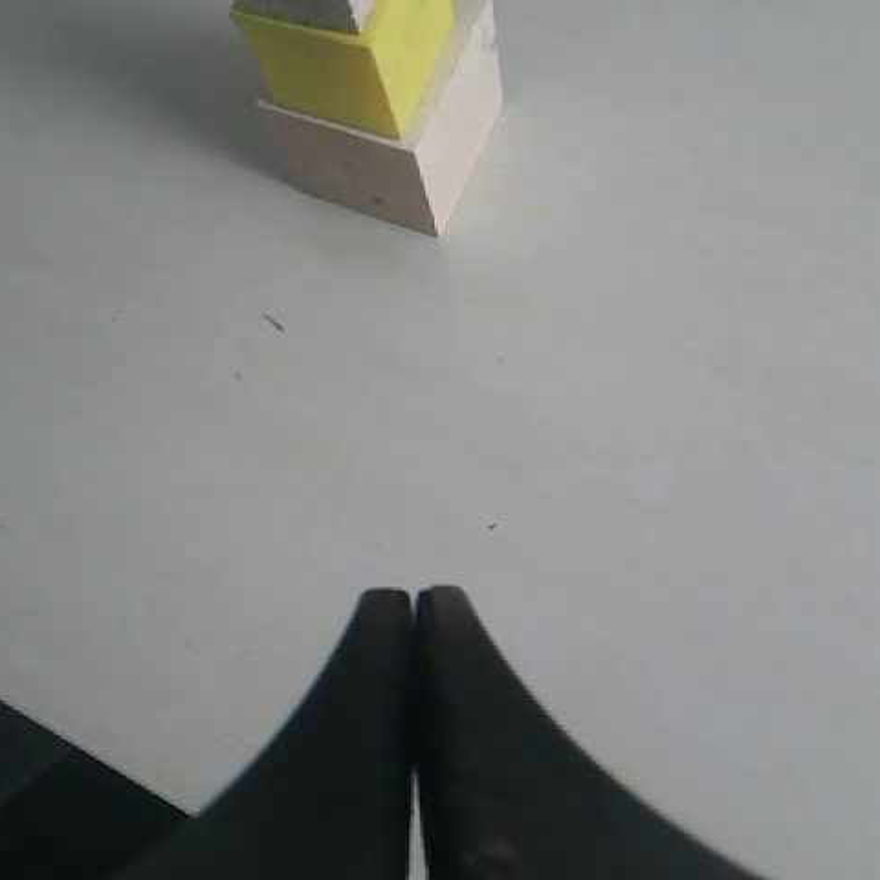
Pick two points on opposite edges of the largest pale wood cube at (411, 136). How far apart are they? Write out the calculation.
Physical span ≈ 10.9 cm
Edges: (304, 190), (501, 92)
Span in pixels = √((501 − 304)² + (190 − 92)²) = 220 px
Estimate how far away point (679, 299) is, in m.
0.42
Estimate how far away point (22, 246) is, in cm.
49.6
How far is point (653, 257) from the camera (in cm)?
42.5
